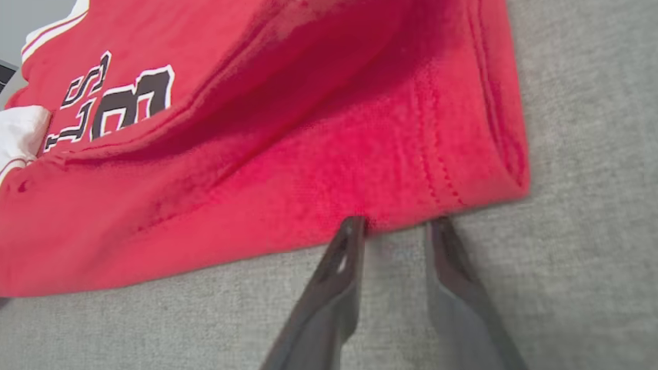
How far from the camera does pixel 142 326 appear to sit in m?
0.165

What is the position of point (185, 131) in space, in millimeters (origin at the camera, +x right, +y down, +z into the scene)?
(-46, -18, 131)

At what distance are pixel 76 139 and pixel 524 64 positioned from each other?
0.772ft

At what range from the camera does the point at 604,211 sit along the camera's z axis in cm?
7.2

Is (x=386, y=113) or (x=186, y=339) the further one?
(x=186, y=339)

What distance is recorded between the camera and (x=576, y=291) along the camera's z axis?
0.241 ft

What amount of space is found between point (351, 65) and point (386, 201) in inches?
1.57

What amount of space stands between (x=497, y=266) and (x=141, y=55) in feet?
0.656

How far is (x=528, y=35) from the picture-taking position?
3.50 inches

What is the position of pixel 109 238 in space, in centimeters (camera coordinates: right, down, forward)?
(-8.6, 2.1, 16.6)

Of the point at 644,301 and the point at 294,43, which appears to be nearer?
the point at 644,301

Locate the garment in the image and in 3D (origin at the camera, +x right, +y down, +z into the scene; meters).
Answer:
[282,75], at (-0.013, -0.030, 0.107)

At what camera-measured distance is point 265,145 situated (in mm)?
127

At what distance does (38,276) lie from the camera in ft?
0.667

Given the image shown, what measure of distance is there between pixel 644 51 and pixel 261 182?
110 millimetres

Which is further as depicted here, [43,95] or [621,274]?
[43,95]

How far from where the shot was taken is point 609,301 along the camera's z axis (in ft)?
0.229

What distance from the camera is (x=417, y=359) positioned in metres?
0.092
